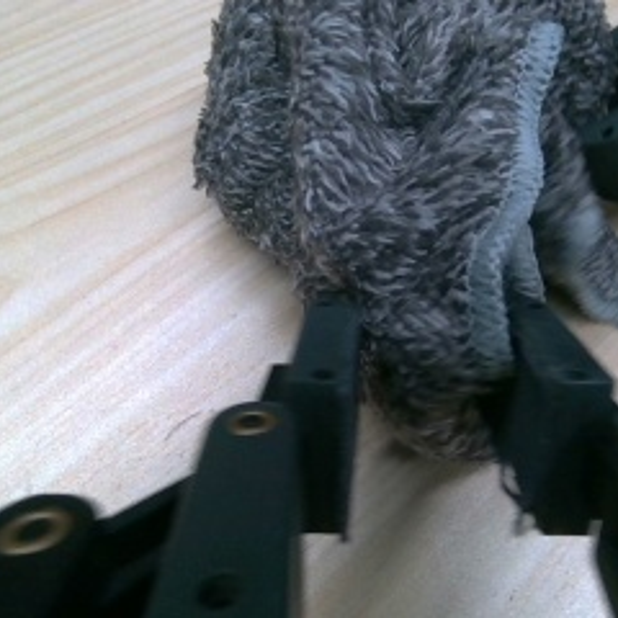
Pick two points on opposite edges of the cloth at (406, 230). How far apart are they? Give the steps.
True span ≈ 9.0 cm
Edge pixels: (238, 230), (611, 230)
Apparent span = 611 − 238 = 373 px
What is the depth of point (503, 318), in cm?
8.6
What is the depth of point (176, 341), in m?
0.135
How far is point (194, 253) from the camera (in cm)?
14.9
